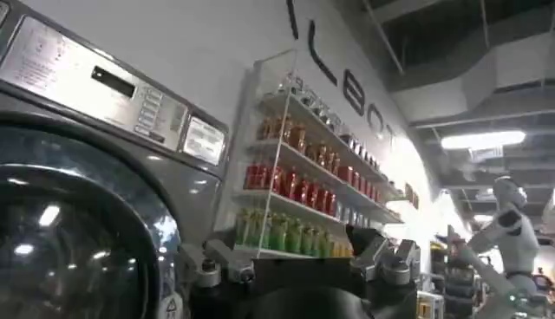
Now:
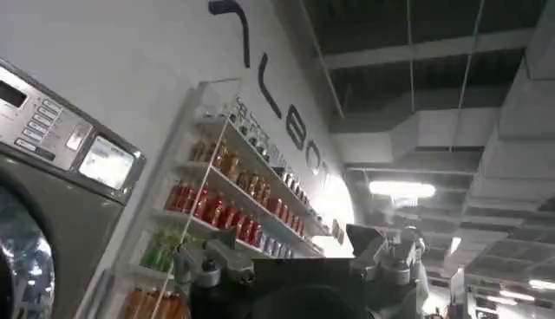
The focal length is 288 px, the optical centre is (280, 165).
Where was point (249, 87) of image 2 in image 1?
[301, 59]
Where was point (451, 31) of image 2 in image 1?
out of view
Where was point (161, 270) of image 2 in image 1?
[251, 246]
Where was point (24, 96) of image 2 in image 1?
[133, 87]
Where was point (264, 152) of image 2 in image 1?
[328, 122]
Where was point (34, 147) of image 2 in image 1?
[148, 132]
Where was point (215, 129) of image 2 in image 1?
[277, 105]
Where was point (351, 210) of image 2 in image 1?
[423, 171]
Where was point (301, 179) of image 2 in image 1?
[366, 145]
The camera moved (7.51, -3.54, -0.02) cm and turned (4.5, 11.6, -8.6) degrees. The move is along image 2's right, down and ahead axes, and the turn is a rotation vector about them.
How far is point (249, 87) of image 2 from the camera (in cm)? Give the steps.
Same point in image 1: (301, 59)
Lens distortion: small
With the camera's turn undone = (301, 59) rotated by (-4.5, -11.6, 8.6) degrees = (256, 84)
Shift in x = 256 − 249 = 7 px, too small to triangulate
Depth ≈ 268.8 cm
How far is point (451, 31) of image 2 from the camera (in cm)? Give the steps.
Same point in image 1: out of view, so can't triangulate
Depth ≈ 325.7 cm
